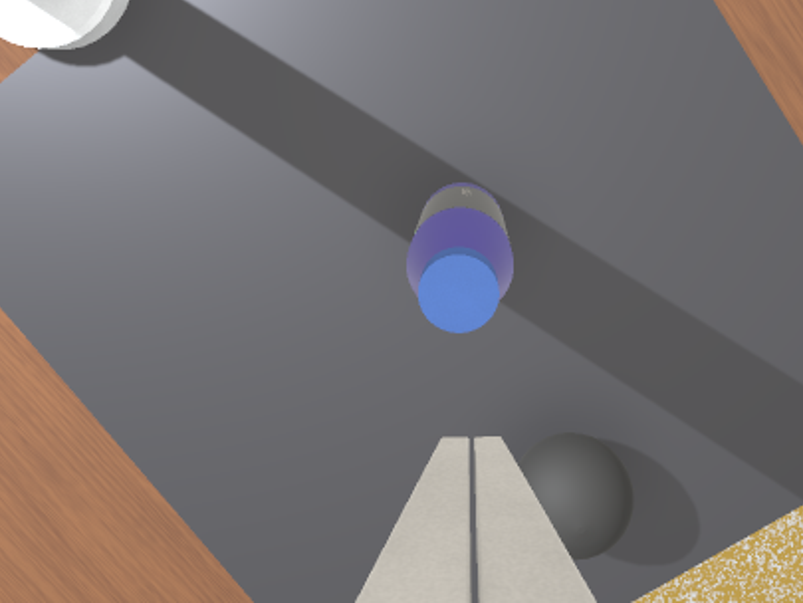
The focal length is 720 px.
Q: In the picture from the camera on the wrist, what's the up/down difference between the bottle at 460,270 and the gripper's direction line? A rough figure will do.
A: 4 millimetres up
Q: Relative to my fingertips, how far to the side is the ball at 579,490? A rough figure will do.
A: 59 millimetres to the right
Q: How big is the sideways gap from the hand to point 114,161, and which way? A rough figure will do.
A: 198 millimetres to the left
